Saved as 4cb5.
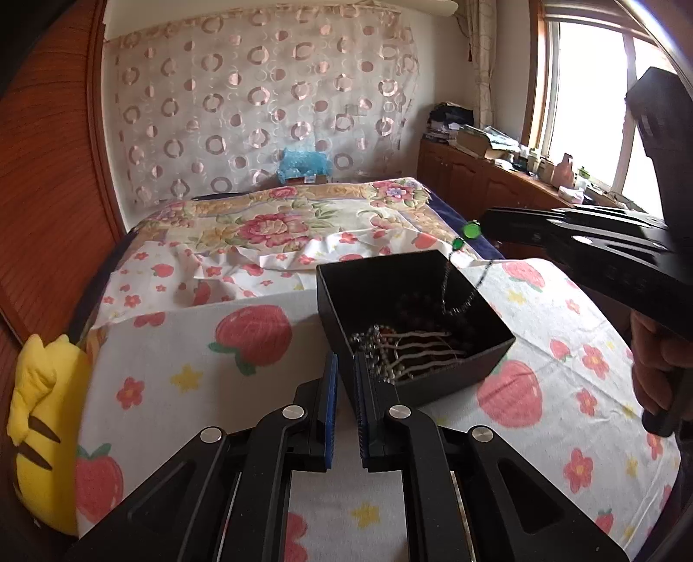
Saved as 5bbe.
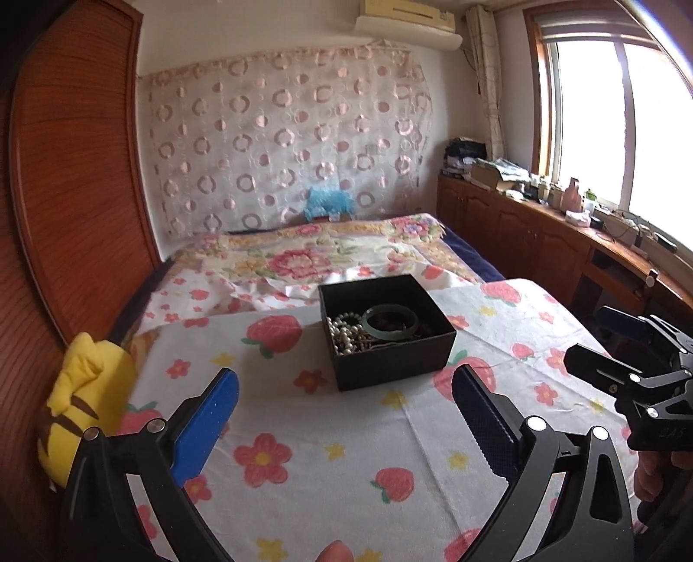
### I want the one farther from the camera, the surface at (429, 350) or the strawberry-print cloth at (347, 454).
surface at (429, 350)

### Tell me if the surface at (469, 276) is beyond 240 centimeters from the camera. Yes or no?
no

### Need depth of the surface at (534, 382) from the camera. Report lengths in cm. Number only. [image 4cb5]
20.2

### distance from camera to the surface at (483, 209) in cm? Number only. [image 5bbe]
162.8

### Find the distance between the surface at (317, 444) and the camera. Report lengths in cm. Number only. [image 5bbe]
21.5

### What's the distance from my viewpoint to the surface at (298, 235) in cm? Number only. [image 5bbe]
136.0

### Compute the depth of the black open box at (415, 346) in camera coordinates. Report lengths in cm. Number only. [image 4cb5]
21.8

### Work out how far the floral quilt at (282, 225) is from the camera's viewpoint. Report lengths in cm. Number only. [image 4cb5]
99.9

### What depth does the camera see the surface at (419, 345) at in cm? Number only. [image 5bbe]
25.0

